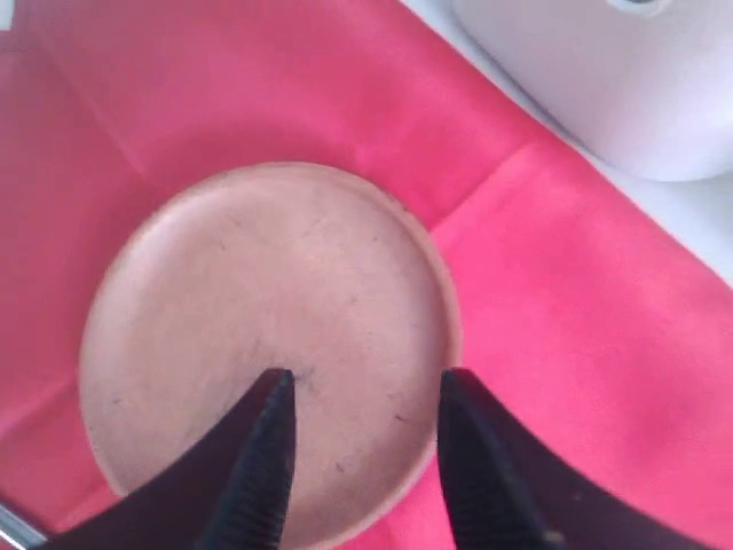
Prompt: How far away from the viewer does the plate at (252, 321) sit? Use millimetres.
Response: The camera is 226 mm from the plate at (252, 321).

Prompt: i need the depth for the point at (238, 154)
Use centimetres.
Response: I'd estimate 25.0 cm.

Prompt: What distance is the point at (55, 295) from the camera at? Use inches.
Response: The camera is 9.8 in from the point at (55, 295).

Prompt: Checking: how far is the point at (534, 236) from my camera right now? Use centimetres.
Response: That's 21.6 cm.

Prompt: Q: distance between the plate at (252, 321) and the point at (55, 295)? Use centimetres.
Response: It's about 9.4 cm.

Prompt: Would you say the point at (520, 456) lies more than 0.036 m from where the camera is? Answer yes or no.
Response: Yes.

